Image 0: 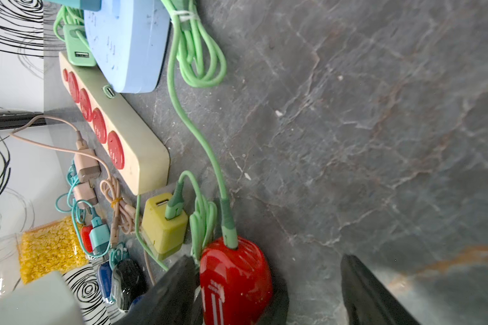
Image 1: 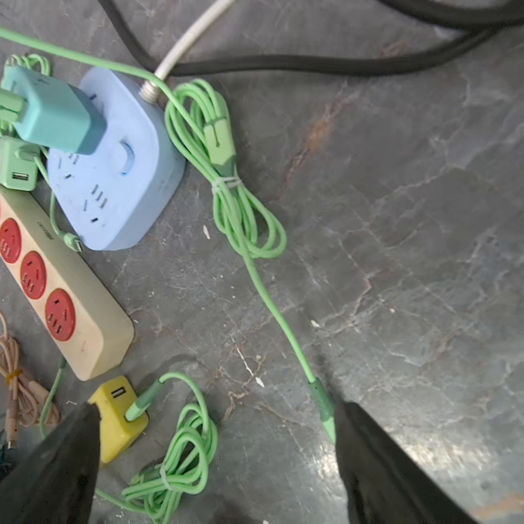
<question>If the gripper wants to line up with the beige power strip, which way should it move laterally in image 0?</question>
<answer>Left.</answer>
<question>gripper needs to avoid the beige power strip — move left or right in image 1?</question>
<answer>Right.</answer>
